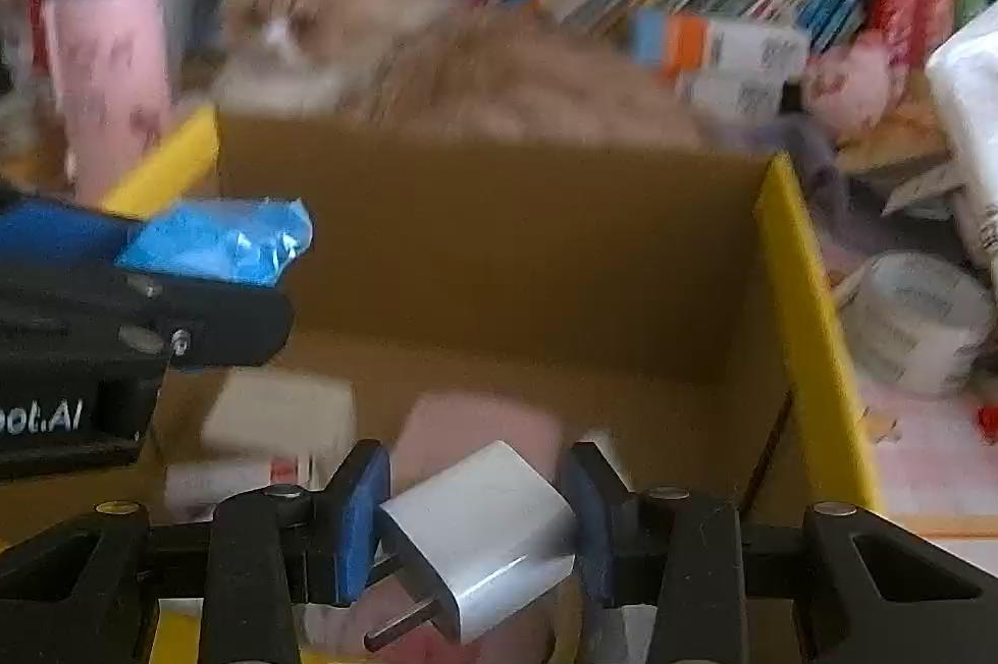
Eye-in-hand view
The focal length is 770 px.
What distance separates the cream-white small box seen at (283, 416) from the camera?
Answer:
approximately 28.2 cm
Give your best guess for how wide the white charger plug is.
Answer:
approximately 2.9 cm
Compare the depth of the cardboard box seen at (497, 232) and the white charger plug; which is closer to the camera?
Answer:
the white charger plug
